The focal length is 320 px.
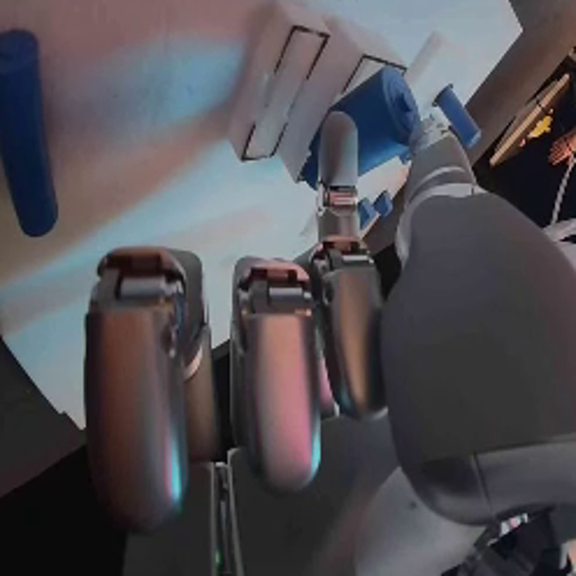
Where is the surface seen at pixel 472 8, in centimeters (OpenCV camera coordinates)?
(11.2, -14.7, 14.3)

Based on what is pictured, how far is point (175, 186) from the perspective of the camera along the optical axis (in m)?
0.140

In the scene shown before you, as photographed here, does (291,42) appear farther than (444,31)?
No

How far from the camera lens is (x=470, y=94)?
25.3cm

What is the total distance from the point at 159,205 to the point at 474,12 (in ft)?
0.706

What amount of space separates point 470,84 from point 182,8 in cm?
27.0

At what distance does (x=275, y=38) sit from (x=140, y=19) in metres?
0.046

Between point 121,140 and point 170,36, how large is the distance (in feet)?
0.117

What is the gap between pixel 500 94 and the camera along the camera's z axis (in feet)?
1.058

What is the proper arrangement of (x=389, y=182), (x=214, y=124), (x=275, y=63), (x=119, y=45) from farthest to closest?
(x=389, y=182)
(x=214, y=124)
(x=275, y=63)
(x=119, y=45)

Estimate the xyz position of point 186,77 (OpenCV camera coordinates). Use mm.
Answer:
(-39, -56, 100)

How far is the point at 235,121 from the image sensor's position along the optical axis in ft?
0.415

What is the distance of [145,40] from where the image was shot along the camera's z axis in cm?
8.1

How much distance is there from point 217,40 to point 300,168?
0.070m

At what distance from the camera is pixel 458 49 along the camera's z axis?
0.569 ft

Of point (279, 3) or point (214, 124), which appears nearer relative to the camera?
point (279, 3)

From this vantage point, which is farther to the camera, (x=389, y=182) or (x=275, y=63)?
(x=389, y=182)

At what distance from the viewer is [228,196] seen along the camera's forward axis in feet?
0.560

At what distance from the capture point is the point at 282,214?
226mm

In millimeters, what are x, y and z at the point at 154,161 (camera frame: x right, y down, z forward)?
(-56, -38, 121)

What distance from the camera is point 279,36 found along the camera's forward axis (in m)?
0.095

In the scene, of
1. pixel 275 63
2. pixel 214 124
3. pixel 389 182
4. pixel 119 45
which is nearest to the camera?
pixel 119 45

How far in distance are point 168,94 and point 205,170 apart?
44mm
